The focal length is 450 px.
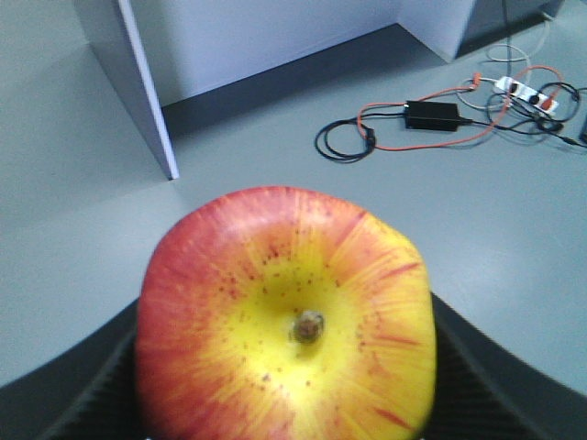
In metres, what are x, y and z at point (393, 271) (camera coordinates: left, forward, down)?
(-0.021, 0.093, 0.013)

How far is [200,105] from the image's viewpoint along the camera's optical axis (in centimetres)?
156.1

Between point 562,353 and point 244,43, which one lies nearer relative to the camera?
point 562,353

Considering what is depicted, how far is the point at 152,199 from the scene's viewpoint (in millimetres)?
1314

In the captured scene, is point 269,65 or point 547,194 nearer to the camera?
point 547,194

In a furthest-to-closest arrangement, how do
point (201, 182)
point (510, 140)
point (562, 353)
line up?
point (510, 140) → point (201, 182) → point (562, 353)

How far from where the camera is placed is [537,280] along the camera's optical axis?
1.22 meters

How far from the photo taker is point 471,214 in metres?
1.34

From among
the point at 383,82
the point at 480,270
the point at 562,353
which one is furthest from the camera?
the point at 383,82

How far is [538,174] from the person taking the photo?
144.3 cm

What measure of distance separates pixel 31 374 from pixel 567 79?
206.2 centimetres

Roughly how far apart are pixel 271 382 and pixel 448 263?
4.070 ft

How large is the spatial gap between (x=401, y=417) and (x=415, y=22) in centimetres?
196.7

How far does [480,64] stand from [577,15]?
0.65m

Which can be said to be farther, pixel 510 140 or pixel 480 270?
pixel 510 140

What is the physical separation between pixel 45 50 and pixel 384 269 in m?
1.95

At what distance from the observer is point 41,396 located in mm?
76

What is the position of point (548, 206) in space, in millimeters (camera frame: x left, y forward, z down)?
(-775, 1370, 1)

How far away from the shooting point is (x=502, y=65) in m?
1.76

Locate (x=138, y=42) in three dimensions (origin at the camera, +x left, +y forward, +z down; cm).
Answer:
(32.6, 97.4, -35.1)

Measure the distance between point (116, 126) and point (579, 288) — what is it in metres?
1.45

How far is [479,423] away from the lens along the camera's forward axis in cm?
7.5

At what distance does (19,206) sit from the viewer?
128.5cm
